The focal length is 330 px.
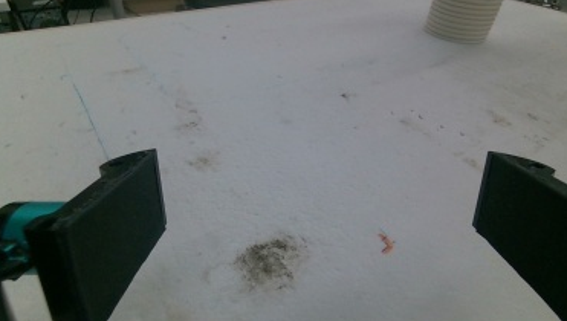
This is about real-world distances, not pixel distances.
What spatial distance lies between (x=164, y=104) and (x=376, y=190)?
0.509 ft

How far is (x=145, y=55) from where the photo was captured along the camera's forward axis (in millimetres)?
296

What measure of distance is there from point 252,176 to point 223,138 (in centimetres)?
3.9

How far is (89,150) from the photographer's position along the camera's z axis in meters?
0.19

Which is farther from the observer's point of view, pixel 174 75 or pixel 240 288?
pixel 174 75

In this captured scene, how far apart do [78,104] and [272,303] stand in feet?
0.63

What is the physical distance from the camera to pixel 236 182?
17.8 cm

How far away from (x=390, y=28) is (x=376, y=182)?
0.29 metres

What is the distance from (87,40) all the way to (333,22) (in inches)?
10.61

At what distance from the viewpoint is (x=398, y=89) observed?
0.27 m

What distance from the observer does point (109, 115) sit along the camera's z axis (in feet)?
0.72

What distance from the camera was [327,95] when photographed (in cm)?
25.8

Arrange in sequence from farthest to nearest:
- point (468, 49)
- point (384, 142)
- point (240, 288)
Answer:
1. point (468, 49)
2. point (384, 142)
3. point (240, 288)

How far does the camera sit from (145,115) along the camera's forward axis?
0.22 m

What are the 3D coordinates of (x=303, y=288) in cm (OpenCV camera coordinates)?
(0.8, 5.1, 13.3)

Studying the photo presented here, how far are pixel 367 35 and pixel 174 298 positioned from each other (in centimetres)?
34.2

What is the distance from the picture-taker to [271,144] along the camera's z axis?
0.21 metres

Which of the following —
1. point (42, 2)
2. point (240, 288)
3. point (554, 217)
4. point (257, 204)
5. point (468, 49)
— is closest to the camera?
point (554, 217)

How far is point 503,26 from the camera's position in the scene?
1.432 ft

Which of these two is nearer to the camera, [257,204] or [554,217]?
[554,217]

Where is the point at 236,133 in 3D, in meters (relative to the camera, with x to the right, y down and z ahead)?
(-0.030, -0.017, 0.212)

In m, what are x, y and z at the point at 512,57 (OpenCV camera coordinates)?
(0.247, -0.111, 0.351)

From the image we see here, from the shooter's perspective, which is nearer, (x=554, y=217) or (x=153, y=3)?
(x=554, y=217)
